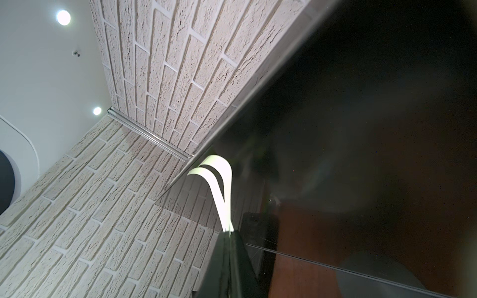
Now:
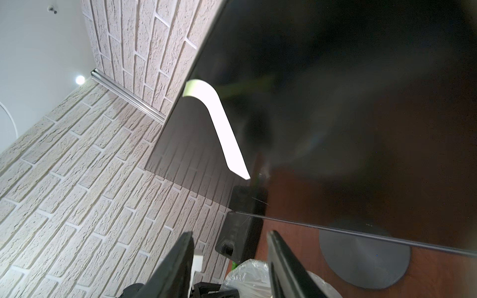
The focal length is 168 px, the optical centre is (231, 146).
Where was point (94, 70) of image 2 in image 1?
[110, 108]
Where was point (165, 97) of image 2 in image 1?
[174, 130]
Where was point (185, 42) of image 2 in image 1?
[191, 83]
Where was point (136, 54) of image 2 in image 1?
[147, 94]
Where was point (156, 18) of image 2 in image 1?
[165, 65]
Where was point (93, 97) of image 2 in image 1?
[108, 132]
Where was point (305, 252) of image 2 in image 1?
[322, 290]
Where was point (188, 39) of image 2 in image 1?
[194, 81]
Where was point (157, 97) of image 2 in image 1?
[167, 130]
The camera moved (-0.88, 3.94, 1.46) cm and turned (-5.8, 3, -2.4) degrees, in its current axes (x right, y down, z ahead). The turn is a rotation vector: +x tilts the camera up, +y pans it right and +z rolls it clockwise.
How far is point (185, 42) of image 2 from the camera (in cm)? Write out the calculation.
Same point in image 1: (191, 83)
Lens distortion: small, but non-square pixels can throw off triangulation
Depth ≈ 48.3 cm
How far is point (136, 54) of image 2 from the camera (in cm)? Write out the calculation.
Same point in image 1: (147, 94)
Lens distortion: small, but non-square pixels can throw off triangulation
Depth ≈ 60.0 cm
